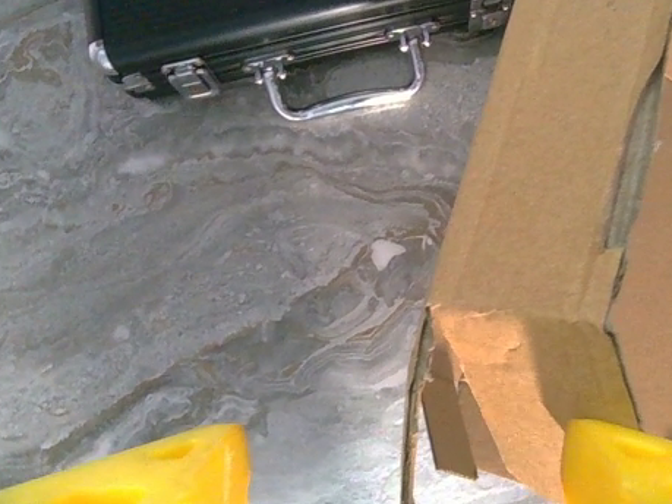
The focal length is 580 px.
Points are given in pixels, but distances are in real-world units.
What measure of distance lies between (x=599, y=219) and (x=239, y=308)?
316mm

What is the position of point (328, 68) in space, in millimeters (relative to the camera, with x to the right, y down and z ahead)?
(-5, -126, 395)

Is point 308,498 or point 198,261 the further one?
point 198,261

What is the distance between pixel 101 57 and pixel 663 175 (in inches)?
13.43

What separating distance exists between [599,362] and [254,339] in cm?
30.7

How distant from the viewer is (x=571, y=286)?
8.1cm

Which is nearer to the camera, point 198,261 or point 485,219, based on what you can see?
point 485,219

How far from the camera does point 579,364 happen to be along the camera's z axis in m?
0.087

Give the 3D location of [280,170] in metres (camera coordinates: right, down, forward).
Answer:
(-0.036, -0.054, 0.389)

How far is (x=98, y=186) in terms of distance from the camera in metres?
0.410

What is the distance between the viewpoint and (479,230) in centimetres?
9.7

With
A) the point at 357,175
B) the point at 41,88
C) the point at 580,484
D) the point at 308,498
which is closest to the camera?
the point at 580,484

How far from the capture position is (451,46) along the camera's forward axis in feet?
1.254

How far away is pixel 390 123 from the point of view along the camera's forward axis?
381mm

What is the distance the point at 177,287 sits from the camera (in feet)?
1.273

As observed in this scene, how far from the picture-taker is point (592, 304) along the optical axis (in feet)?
0.258

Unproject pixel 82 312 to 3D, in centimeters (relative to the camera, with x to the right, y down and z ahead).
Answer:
(-16.6, 4.0, 39.7)

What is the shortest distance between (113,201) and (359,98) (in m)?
0.181

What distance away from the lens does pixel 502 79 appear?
106 mm

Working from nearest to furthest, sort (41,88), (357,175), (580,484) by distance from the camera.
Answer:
(580,484) < (357,175) < (41,88)

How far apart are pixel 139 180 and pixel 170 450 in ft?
1.143

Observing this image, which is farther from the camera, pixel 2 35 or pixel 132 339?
pixel 2 35

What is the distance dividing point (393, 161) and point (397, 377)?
13.8 cm
